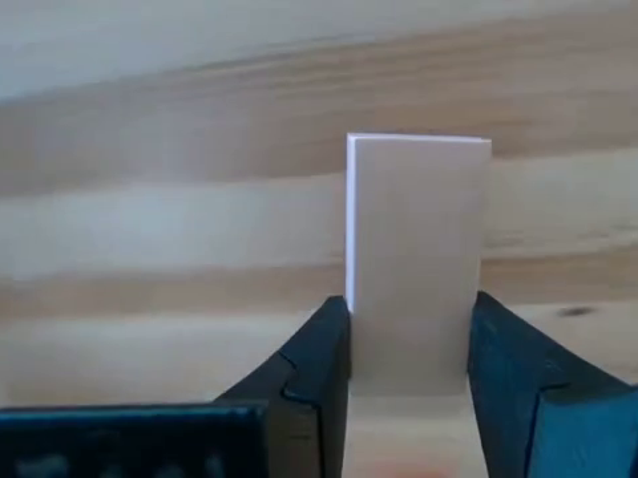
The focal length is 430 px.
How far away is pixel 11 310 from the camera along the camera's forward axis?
16.9cm

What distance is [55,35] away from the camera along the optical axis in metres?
0.129

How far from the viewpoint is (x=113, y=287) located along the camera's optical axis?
157 millimetres

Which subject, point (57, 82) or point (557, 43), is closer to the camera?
point (557, 43)

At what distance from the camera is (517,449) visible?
6.9 centimetres

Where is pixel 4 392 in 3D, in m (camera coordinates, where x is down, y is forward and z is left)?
(0.062, 0.185, 0.126)

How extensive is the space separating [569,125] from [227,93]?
0.095 meters

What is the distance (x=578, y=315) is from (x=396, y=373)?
0.232 feet

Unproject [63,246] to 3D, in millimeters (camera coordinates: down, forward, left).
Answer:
(3, 155, 86)

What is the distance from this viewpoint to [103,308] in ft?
0.529

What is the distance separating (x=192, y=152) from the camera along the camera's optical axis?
5.28 inches

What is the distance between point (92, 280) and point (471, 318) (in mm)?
130

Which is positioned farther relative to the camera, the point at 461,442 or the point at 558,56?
the point at 461,442

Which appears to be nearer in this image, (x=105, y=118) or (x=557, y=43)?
(x=557, y=43)

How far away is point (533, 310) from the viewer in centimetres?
13.1

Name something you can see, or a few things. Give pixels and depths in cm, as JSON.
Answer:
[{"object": "tan block", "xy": [416, 252], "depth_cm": 9.4}]

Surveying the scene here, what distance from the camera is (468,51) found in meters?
0.109
